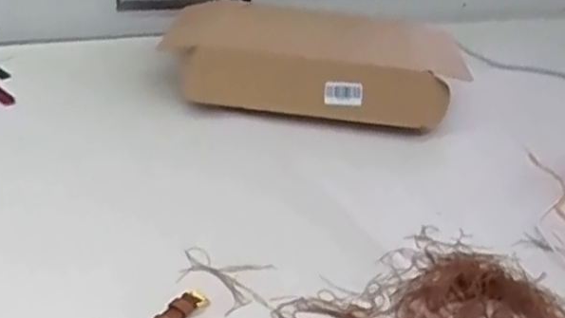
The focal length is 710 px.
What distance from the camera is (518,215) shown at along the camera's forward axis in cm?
75.4

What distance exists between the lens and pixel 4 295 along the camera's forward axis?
0.603 m

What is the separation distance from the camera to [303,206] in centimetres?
74.2

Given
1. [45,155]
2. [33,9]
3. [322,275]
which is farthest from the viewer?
[33,9]

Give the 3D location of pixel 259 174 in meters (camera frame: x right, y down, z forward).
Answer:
(-0.025, 0.017, 0.770)

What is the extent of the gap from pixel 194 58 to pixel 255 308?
413 millimetres

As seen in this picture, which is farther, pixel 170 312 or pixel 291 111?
pixel 291 111

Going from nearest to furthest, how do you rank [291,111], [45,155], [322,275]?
[322,275] → [45,155] → [291,111]

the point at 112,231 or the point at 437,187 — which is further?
the point at 437,187

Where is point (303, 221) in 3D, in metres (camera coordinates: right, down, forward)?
(0.021, 0.064, 0.722)

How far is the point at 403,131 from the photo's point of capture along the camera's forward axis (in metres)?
0.922

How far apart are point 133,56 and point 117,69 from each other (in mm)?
30

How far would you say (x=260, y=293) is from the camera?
2.094 feet

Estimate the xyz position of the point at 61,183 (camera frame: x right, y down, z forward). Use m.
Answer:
(-0.237, 0.026, 0.757)

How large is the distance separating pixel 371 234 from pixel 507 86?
501 millimetres

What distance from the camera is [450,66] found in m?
1.068

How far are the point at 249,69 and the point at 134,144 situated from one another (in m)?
0.183

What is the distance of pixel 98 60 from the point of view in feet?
3.236

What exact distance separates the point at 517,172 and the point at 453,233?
145 millimetres

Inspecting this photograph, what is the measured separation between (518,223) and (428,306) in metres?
0.186

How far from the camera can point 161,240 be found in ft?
2.265

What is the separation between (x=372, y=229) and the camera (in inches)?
29.11

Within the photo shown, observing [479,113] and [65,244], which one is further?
[479,113]
